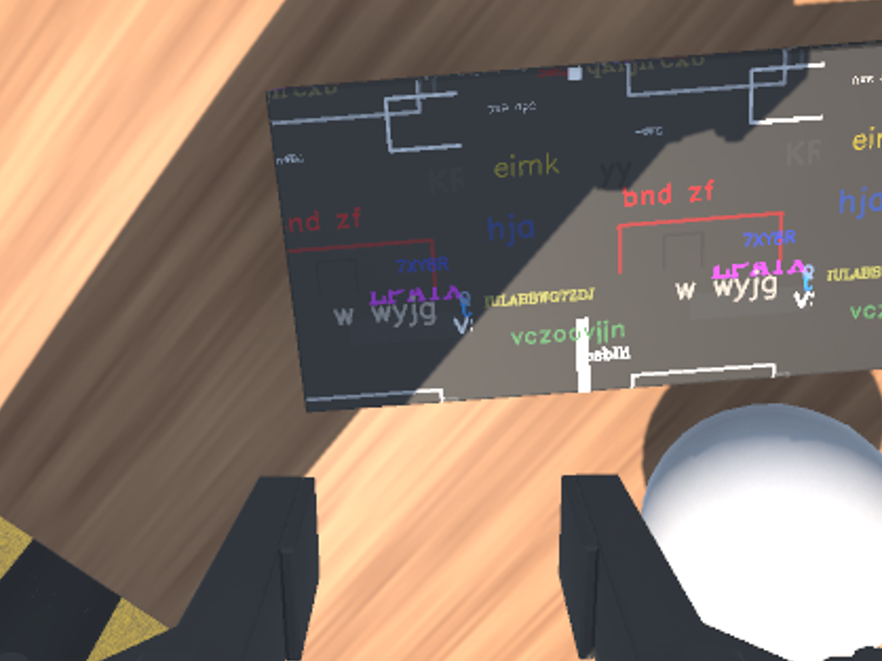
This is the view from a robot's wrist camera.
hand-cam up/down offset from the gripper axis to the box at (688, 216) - up: 24 mm
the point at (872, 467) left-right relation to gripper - right
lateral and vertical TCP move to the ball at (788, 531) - right: 87 mm; down: 49 mm
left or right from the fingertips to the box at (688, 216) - right
